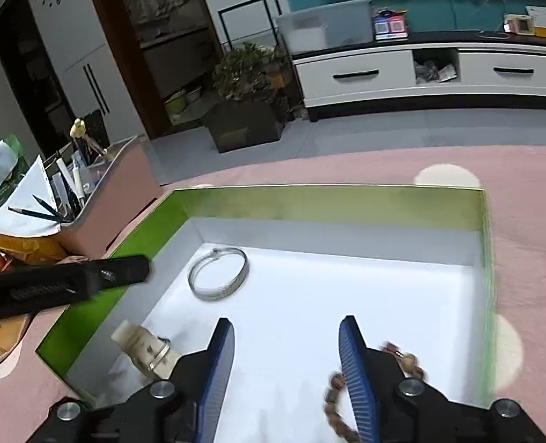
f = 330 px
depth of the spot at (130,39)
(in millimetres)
~2211 mm
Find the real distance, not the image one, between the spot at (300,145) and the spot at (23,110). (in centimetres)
~335.9 cm
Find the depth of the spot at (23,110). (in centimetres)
~280.5 cm
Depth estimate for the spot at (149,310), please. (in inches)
~11.4 in
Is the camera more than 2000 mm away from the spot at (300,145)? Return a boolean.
false
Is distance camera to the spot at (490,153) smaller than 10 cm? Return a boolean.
false
